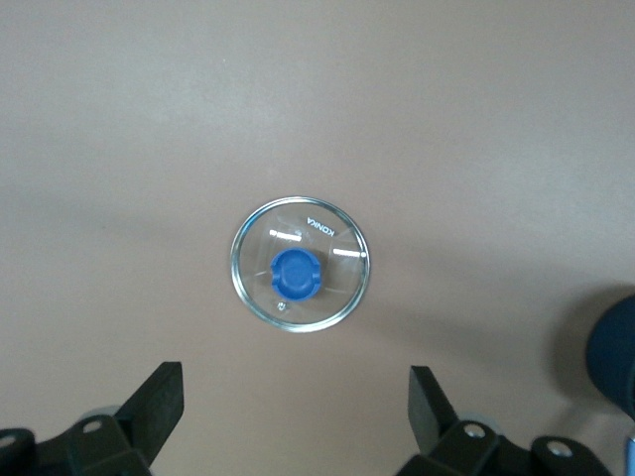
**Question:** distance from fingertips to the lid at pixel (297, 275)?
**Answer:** Approximately 0.270 meters.

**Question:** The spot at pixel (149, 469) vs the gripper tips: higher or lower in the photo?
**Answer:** Lower.

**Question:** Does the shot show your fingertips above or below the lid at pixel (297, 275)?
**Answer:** Below.

